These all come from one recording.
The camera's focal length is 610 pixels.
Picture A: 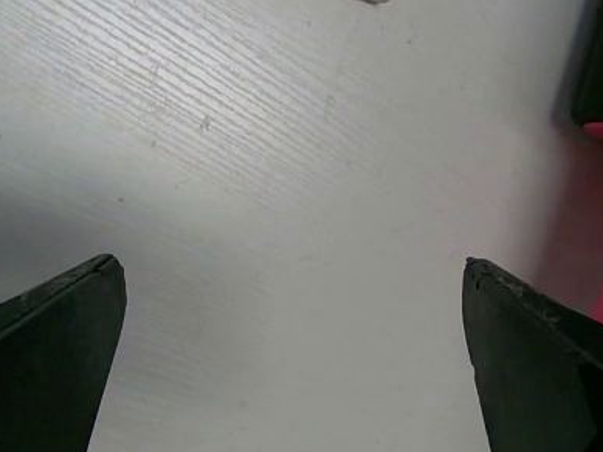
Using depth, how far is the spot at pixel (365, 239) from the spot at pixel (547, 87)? 0.151 m
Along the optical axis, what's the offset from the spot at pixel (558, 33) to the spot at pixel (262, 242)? -0.051 m
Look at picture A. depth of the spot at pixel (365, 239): 0.333 m
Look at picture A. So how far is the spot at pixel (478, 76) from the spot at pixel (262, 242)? 0.156 m
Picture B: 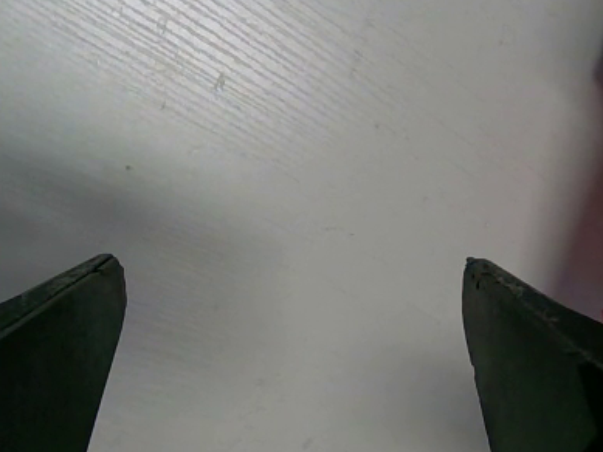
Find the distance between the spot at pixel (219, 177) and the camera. 0.269 m
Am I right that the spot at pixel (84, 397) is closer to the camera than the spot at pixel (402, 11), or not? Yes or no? Yes
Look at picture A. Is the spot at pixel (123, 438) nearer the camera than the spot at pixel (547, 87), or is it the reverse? The spot at pixel (123, 438)
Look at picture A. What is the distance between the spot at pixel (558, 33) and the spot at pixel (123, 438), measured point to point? 0.333 m
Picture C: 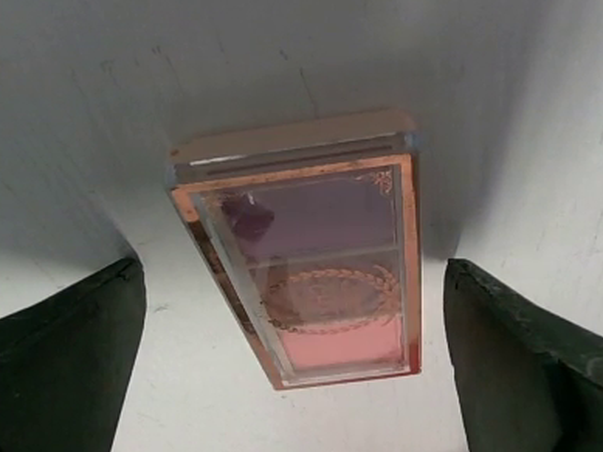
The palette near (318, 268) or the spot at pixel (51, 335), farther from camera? The palette near (318, 268)
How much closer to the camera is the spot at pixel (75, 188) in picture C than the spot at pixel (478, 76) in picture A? 0.218 m
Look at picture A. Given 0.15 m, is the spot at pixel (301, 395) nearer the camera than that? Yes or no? No
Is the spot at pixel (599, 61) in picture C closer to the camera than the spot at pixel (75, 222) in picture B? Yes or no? Yes
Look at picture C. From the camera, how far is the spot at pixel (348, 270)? 0.136 m
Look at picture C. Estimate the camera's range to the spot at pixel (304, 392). 0.222 m
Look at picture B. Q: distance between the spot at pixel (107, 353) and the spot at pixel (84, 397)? 0.016 m
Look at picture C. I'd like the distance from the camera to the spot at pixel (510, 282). 0.166 m
